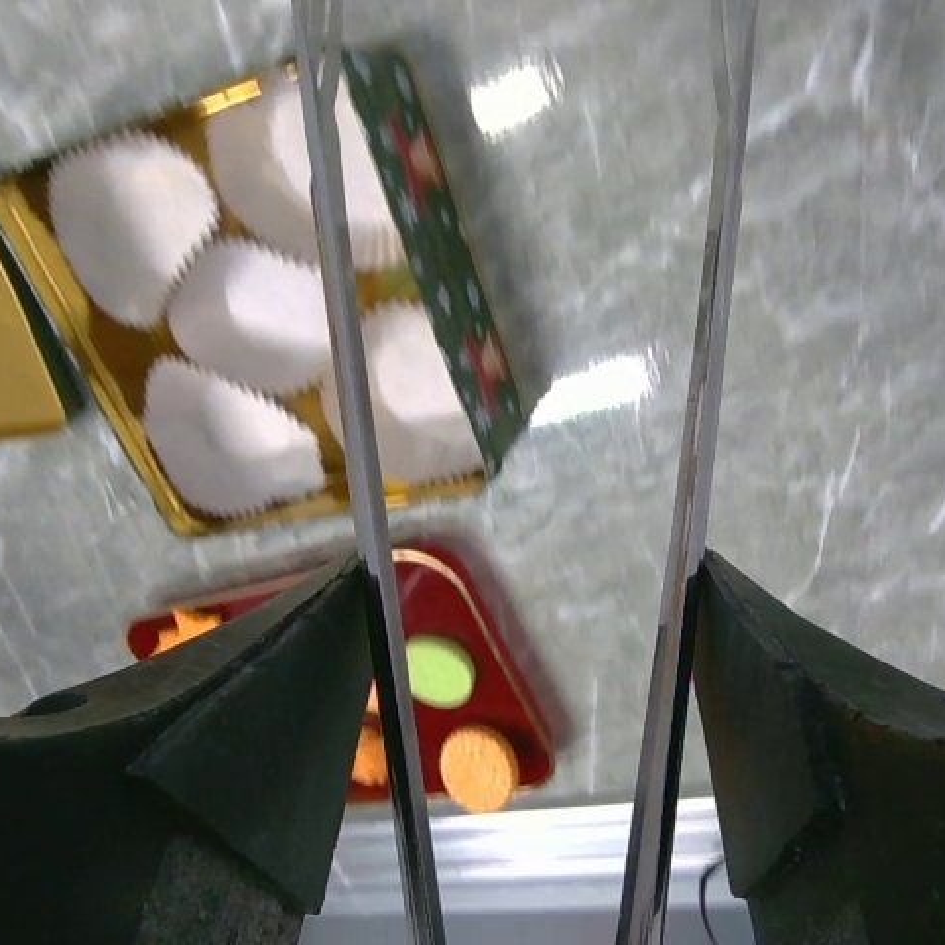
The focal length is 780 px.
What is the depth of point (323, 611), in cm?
11.3
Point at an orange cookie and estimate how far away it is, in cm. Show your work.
Pixel: (477, 756)
Endpoints: (471, 727), (488, 812)
Apparent span = √((488 − 471)² + (812 − 727)²) = 87 px
Actual span ≈ 4.9 cm
Distance = focal length × actual span ÷ apparent span = 780 × 4.9 ÷ 87 = 43.9 cm
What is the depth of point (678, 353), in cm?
32.1
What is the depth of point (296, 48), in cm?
29.4
